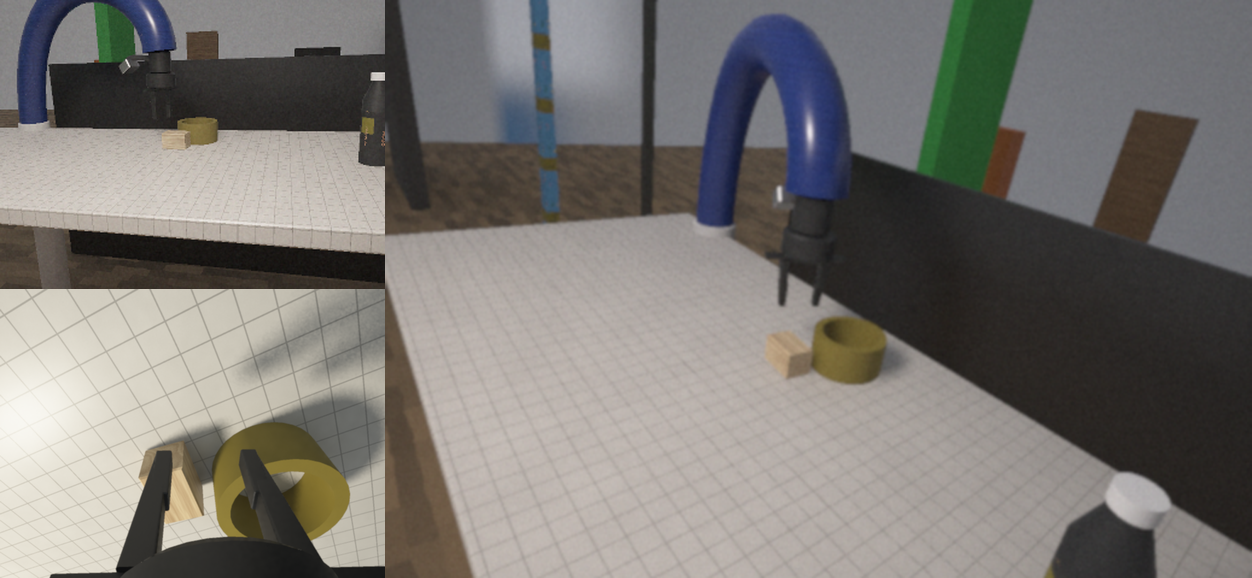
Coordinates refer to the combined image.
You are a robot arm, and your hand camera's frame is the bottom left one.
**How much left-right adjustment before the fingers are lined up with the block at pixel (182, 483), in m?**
I'd say 0.015 m left.

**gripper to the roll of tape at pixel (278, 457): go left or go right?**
It's right for the roll of tape at pixel (278, 457).

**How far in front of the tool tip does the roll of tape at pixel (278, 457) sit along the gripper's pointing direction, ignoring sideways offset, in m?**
Close to 0.014 m.

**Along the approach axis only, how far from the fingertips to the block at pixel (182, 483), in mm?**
Approximately 24 mm.

